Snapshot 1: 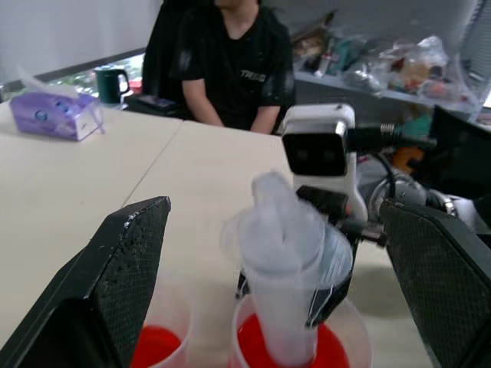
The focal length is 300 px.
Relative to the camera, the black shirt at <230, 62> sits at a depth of 41.1 in.
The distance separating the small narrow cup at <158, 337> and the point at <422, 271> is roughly 9.3 in.
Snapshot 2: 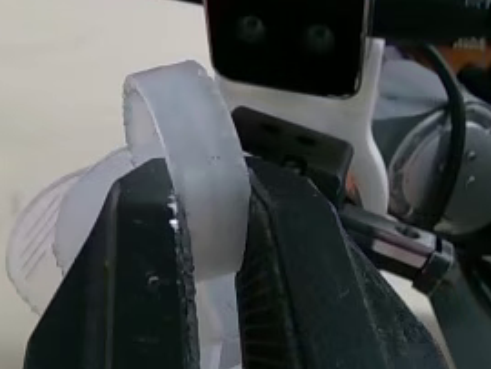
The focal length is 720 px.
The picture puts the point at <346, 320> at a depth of 2.7 in.
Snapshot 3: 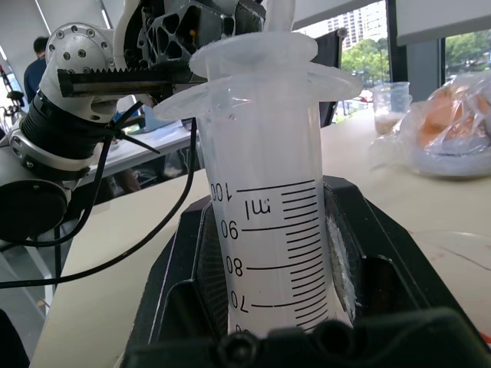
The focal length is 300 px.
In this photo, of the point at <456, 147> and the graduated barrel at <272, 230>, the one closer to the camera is the graduated barrel at <272, 230>.
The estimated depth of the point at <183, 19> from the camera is 4.4 in.
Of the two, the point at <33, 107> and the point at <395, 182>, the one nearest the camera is the point at <33, 107>.
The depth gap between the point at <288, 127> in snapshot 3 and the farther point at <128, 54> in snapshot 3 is 3.9 in.
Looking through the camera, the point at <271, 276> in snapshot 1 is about 6.1 in away.
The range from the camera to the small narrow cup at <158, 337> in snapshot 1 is 9.9 in.
